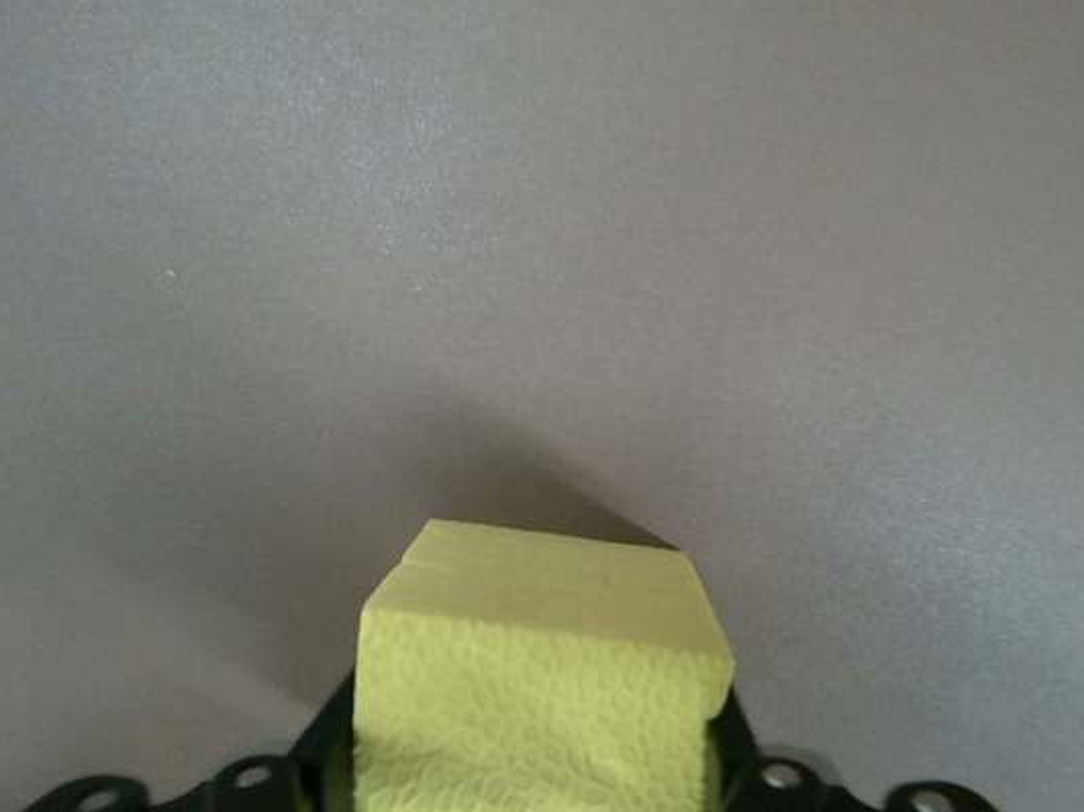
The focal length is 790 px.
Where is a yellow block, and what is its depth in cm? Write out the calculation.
Position in the image: (544, 676)
Endpoints: (355, 712), (703, 739)
Size in the image = sqrt((703 - 355)**2 + (739 - 712)**2) = 349 px
Actual size ~ 5.7 cm
Depth = focal length * actual size / size in the image = 790 * 5.7 / 349 = 12.9 cm
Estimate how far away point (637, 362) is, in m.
0.183
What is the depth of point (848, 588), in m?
0.191
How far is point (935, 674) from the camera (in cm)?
19.5
